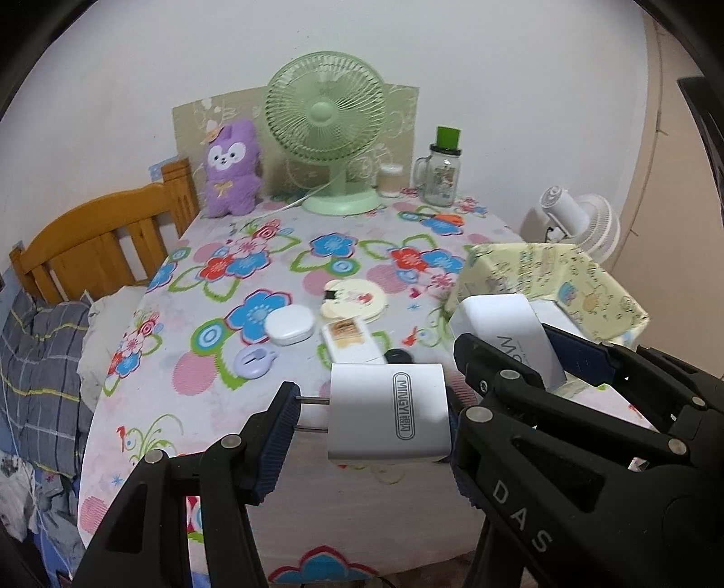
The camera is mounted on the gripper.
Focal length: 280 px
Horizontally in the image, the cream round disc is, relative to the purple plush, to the right.
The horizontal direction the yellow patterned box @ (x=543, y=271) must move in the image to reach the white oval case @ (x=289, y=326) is left.
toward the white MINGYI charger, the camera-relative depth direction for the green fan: closer
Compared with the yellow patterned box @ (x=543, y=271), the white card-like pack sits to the left in the photo.
